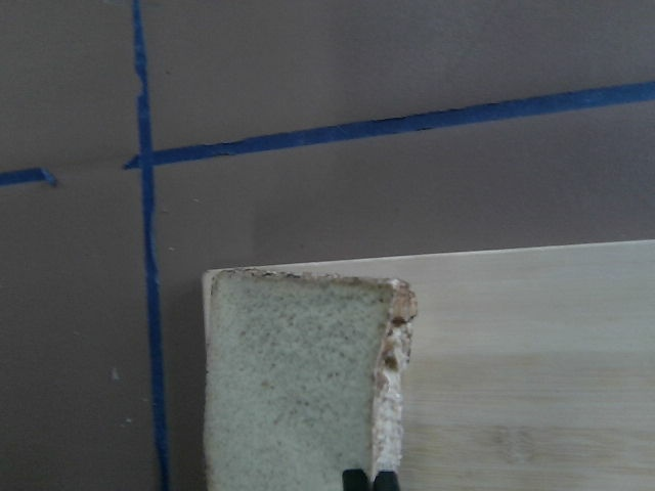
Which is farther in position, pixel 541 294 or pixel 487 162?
pixel 487 162

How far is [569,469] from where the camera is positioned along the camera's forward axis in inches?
9.69

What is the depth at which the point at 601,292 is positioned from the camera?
9.67 inches

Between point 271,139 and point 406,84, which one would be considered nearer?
point 406,84

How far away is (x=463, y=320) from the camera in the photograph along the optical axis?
262 mm

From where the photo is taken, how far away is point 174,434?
32.0 centimetres

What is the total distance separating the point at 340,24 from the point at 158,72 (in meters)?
0.133

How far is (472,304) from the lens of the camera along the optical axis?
0.262 metres

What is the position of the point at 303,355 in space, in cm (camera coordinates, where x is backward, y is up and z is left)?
(-19.8, -4.7, 1.1)

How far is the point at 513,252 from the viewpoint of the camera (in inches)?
10.21

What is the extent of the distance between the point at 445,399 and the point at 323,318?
10.9 centimetres

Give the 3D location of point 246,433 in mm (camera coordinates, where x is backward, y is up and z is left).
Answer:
(-207, -83, 36)

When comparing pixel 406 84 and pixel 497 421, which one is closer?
pixel 497 421

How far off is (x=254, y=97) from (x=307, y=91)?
37 mm

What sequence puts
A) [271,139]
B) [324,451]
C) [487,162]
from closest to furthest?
[324,451] → [487,162] → [271,139]

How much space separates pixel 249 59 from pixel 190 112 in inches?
2.11

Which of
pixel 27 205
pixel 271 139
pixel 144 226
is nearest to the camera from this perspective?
pixel 271 139

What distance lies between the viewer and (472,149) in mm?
277

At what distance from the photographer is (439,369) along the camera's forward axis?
0.264 meters

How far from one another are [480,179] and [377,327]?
13.3 centimetres

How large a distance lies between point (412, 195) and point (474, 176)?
0.037 metres

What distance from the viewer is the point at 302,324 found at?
201 millimetres

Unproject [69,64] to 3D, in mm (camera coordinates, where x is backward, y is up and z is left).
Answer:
(-355, 135, 195)
